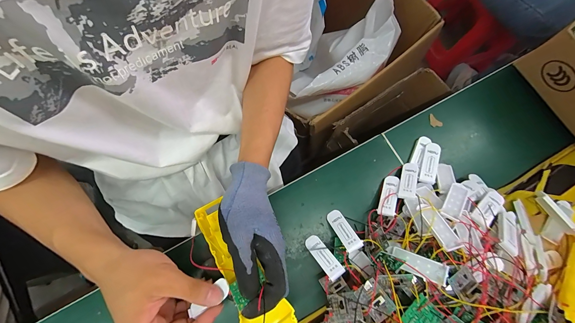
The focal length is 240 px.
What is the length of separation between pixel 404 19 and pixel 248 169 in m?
0.762

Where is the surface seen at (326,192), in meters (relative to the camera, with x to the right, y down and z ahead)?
(0.053, 0.041, 0.331)

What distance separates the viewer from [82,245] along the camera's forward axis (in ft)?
0.818

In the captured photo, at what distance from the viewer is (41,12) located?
0.533ft

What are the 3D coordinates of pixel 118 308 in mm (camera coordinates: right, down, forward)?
(-156, 137, 226)

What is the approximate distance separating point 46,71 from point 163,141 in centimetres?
13.6

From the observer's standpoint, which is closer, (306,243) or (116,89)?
(116,89)

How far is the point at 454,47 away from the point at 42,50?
1.263 metres

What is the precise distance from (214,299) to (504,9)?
109.0 centimetres

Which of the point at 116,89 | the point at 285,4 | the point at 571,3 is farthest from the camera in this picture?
the point at 571,3

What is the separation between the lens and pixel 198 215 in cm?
29.8

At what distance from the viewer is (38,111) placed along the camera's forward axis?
20.3 cm

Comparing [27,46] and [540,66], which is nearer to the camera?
[27,46]

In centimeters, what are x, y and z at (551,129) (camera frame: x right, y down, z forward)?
(37.8, -4.5, 34.9)

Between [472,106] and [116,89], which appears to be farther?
[472,106]

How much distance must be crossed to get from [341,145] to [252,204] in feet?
1.285

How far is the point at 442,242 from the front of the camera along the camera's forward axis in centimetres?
25.7

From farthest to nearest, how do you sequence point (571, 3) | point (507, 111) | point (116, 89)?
point (571, 3), point (507, 111), point (116, 89)

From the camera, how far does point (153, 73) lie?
0.249 metres

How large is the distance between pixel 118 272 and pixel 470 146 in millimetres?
471

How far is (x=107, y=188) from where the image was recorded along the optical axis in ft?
1.250

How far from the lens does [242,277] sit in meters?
0.231

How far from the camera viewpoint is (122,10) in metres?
0.191
